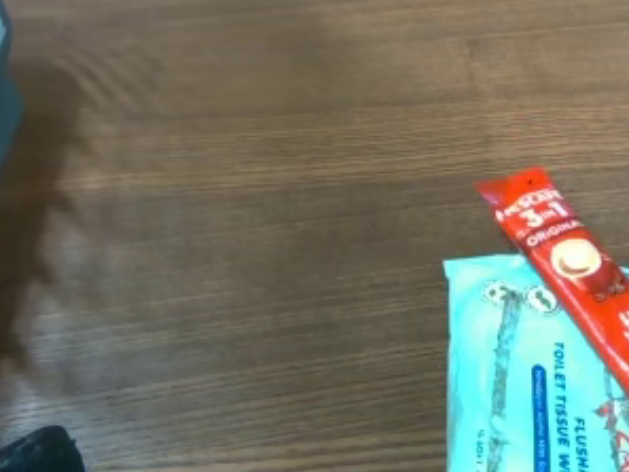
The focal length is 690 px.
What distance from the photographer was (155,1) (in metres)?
0.415

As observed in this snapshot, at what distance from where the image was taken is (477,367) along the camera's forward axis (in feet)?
0.716

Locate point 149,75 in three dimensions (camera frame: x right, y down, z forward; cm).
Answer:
(-8.3, -8.3, 37.4)

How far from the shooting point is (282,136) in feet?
1.099

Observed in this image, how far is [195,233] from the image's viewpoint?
304mm

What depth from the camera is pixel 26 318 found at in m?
0.287

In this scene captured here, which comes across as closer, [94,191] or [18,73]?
[94,191]

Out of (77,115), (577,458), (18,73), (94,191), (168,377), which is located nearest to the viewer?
(577,458)

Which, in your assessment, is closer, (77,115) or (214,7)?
(77,115)

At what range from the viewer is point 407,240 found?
0.948 ft

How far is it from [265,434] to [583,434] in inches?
4.24

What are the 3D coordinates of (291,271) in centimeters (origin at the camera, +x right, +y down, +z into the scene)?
(-0.8, 1.5, 28.6)

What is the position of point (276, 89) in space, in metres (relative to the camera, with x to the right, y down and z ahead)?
(-0.018, -0.074, 0.356)

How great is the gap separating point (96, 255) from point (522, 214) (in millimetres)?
174

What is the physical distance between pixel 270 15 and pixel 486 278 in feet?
0.739

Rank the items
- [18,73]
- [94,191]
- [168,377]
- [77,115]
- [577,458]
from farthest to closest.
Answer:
[18,73] → [77,115] → [94,191] → [168,377] → [577,458]

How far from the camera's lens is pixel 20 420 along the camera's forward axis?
0.260 m

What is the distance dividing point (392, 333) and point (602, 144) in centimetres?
14.2

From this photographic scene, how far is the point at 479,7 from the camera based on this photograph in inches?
15.21

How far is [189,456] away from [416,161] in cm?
15.7

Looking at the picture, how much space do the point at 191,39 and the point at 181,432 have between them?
225mm

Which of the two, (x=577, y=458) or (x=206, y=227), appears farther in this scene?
(x=206, y=227)

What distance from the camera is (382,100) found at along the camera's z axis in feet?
1.130
